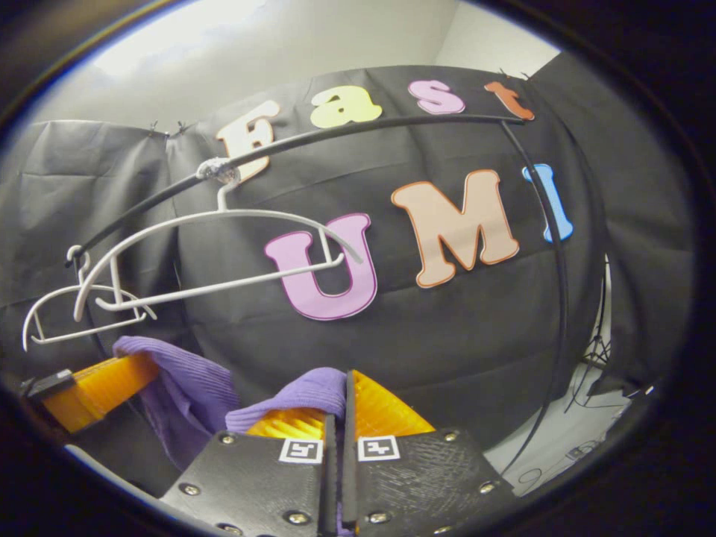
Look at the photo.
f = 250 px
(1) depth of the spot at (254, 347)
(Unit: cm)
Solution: 62.2 cm
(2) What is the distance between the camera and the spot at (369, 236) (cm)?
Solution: 60.8 cm
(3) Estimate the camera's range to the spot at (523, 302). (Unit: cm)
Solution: 59.0 cm
